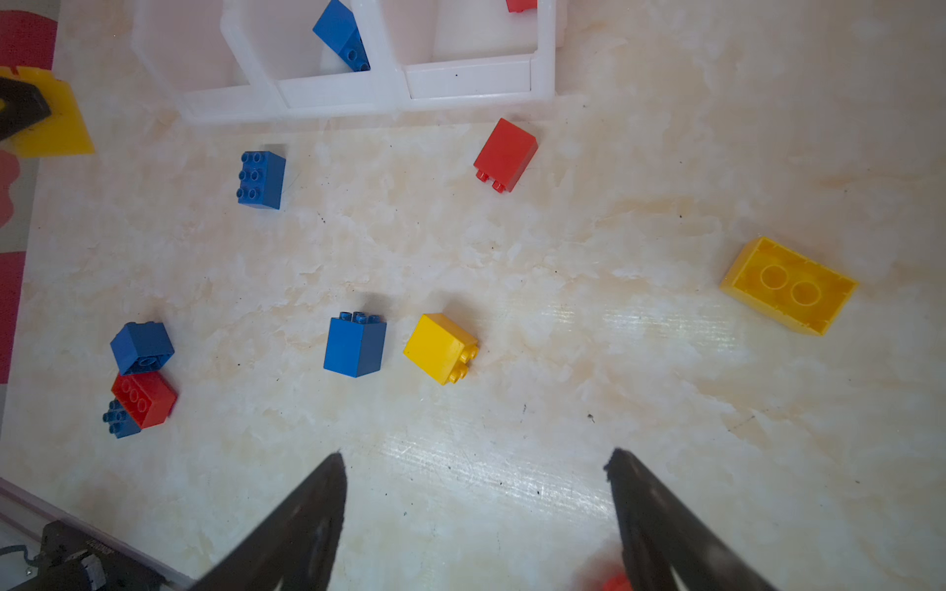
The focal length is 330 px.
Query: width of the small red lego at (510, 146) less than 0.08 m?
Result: yes
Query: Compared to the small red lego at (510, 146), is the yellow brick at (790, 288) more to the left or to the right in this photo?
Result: right
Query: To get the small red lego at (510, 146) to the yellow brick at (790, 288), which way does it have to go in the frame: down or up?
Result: down
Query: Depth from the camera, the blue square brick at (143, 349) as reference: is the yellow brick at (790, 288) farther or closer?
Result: closer
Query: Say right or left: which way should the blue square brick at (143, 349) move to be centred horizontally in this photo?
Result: right
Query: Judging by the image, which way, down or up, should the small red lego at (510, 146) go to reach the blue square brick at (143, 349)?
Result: down
